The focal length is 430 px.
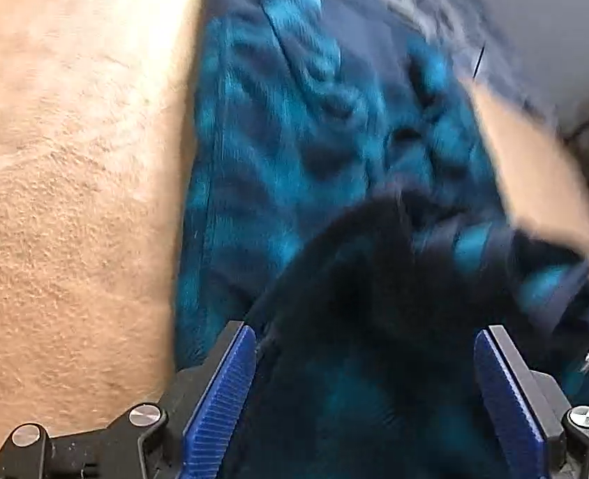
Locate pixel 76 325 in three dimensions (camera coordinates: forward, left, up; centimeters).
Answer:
(16.9, 9.7, -3.8)

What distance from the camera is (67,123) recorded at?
20.6cm

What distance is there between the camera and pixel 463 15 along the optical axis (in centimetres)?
79.0

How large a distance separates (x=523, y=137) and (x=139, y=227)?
58.3cm

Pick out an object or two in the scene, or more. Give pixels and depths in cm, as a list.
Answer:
- teal plaid fleece jacket [340, 172]: 24.7 cm

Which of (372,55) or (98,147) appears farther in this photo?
(372,55)

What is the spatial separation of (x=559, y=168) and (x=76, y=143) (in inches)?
27.39

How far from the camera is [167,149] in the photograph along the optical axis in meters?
0.23

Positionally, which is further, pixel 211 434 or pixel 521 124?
pixel 521 124

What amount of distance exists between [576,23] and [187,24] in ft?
6.79

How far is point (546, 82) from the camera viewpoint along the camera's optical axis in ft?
6.10

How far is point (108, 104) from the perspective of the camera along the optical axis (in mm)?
225

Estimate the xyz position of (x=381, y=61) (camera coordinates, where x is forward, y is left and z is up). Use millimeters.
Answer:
(360, -75, 161)

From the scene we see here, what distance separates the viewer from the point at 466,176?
29.9cm

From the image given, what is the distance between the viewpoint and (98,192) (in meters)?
0.20

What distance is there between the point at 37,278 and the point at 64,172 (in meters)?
0.06

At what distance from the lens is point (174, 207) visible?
220 mm

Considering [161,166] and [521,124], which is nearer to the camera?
[161,166]
